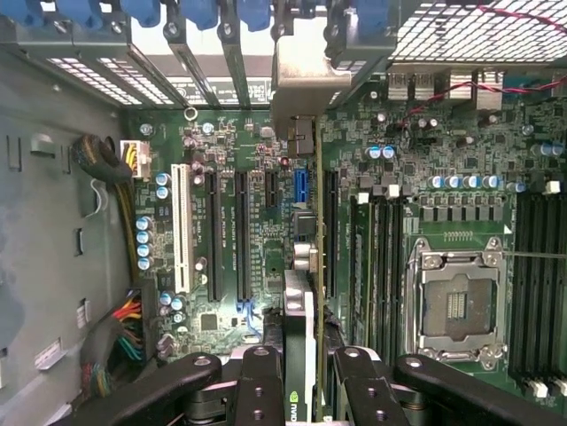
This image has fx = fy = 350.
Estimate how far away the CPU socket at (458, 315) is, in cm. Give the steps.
Actual size: about 8.3 cm
Endpoints: (458, 251), (458, 360)
Size in pixels = 360 - 251 = 109 px
Distance from the camera = focal length * actual size / size in pixels = 350 * 8.3 / 109 = 26.7 cm
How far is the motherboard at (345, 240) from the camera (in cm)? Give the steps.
Actual size: about 30.1 cm
Endpoints: (137, 227), (554, 254)
Size in pixels = sqrt((554 - 137)^2 + (254 - 227)^2) = 418 px
Distance from the camera = focal length * actual size / size in pixels = 350 * 30.1 / 418 = 25.2 cm
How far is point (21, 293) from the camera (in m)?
0.140
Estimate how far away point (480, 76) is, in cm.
21.6
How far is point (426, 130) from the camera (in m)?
0.246
